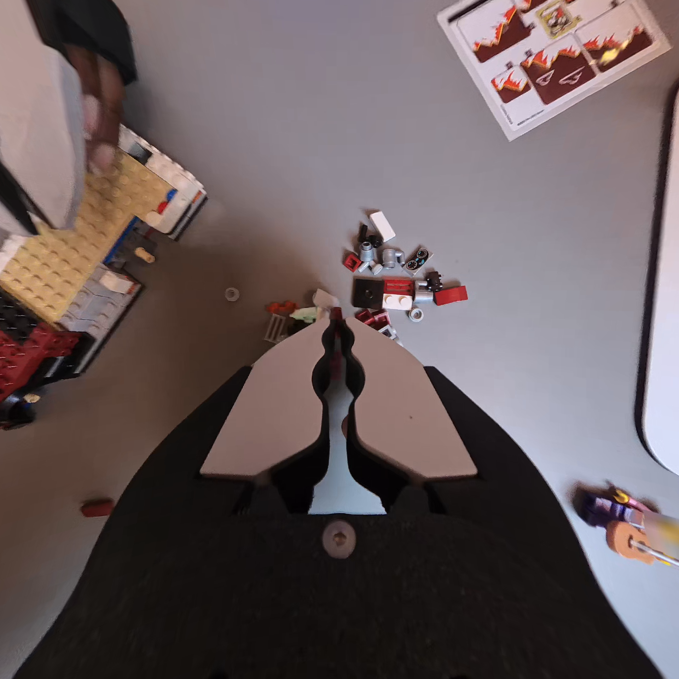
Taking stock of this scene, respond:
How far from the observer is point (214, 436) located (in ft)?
0.237

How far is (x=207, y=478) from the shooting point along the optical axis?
0.063m

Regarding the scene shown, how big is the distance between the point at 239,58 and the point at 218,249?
11.5 centimetres

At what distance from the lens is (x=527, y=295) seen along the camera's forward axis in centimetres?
15.9

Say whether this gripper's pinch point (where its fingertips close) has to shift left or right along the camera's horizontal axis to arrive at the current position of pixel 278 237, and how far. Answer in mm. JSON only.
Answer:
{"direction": "left", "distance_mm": 36}

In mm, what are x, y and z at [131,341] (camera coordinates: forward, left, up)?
(172, 126, -1)

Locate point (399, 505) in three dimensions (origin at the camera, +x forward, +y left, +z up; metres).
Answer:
(0.057, -0.012, -0.034)

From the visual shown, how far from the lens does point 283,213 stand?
0.551ft

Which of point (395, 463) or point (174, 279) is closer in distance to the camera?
point (395, 463)

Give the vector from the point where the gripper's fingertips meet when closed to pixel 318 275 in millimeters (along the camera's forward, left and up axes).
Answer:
(22, 12, 29)

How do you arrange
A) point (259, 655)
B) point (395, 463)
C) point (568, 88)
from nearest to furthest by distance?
point (259, 655)
point (395, 463)
point (568, 88)

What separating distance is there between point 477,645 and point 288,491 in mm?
44

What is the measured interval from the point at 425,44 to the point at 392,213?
9.8 centimetres

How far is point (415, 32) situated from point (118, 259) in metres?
0.214

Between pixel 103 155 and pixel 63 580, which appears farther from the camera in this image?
pixel 63 580

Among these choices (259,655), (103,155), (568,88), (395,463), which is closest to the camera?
(259,655)

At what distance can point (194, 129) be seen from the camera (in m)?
0.171

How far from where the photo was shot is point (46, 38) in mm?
89

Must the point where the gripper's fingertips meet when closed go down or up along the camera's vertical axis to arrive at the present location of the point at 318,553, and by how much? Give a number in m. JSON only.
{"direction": "down", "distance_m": 0.044}

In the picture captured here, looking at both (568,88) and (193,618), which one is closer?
(193,618)

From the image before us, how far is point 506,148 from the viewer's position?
16.1 cm

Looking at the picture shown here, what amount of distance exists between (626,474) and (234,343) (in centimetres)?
22.8

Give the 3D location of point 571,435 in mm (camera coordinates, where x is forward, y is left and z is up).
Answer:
(156, -127, -53)

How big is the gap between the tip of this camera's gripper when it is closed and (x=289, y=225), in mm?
70

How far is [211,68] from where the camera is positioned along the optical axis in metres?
0.171

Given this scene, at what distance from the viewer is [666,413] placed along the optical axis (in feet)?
0.490

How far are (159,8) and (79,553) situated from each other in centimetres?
33.2
